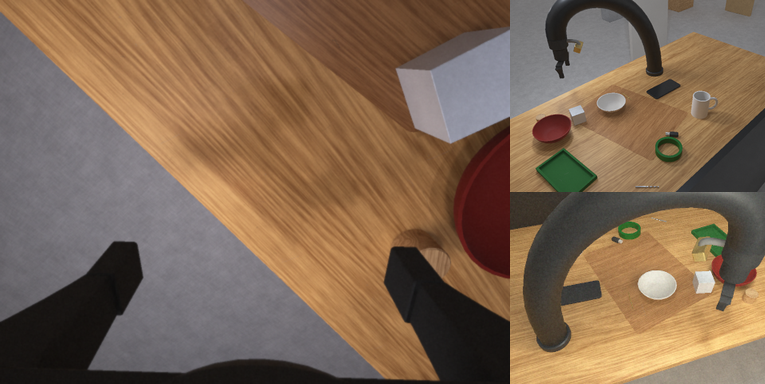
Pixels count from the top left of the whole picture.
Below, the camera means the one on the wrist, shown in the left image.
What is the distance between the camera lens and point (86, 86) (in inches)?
9.27

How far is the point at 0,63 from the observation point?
2.696 feet

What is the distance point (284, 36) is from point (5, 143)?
3.385 ft

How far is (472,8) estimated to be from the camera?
21.2 cm

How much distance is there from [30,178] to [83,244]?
26.8 cm

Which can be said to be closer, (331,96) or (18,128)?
(331,96)

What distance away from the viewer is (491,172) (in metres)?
0.256

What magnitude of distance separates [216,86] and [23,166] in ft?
3.222

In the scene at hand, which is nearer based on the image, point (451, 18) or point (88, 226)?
point (451, 18)

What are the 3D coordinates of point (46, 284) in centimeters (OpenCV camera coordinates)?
(-76.7, 33.9, 111.9)

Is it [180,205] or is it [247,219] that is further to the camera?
[180,205]

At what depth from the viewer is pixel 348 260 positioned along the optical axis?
298mm

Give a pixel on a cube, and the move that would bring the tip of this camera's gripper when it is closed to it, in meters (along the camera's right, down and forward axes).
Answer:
(460,85), offset (0.122, -0.091, 0.070)

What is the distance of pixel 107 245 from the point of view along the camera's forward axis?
1.049m

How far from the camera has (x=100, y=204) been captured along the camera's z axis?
38.86 inches

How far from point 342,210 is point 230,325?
1.059m

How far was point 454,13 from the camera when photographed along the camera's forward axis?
21.3 centimetres

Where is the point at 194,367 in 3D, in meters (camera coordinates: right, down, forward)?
(-0.255, 0.741, 1.288)

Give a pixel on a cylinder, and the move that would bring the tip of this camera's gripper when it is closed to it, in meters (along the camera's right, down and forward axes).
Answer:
(426, 248), offset (0.140, 0.020, 0.139)
